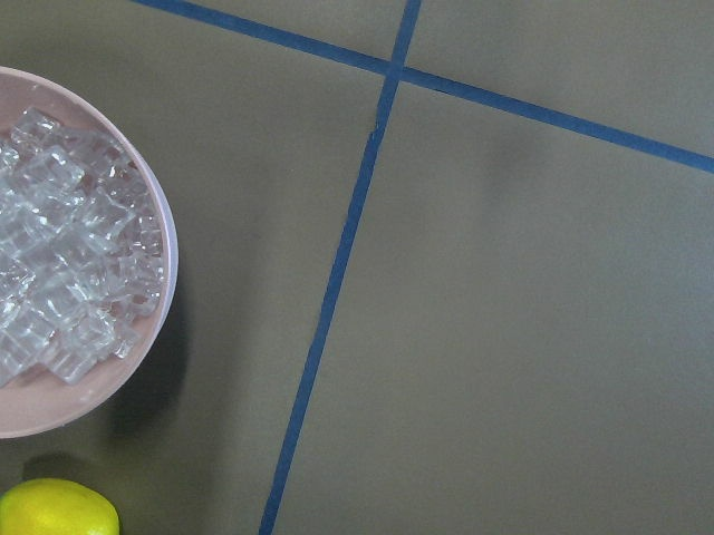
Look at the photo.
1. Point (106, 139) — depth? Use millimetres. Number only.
312
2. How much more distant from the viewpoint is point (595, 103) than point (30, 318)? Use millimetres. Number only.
54
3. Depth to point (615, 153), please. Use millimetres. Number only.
372
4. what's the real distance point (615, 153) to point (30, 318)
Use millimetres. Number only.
406
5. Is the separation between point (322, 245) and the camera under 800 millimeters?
Yep.
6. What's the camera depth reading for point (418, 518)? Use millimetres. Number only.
396
